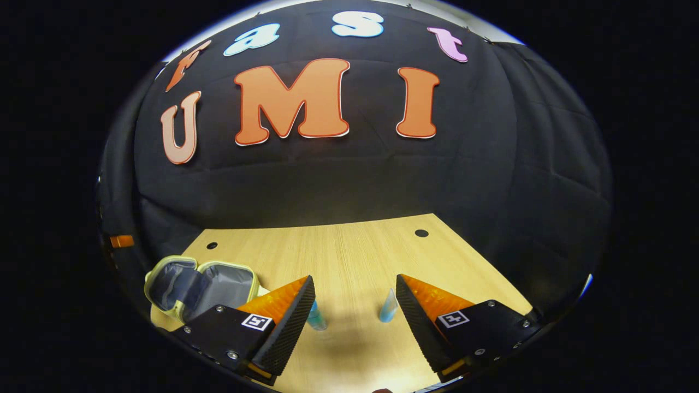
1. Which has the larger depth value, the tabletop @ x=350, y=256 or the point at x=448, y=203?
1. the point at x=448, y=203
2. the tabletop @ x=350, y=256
1.
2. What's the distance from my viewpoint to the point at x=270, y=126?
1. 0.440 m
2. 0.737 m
1.
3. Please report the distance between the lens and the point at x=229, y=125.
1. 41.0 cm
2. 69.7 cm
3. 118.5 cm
1.
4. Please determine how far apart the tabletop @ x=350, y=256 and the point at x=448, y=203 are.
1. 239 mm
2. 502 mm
2.
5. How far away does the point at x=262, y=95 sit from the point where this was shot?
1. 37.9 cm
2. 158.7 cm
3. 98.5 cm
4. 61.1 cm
1.
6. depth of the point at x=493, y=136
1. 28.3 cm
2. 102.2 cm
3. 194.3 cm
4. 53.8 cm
4.
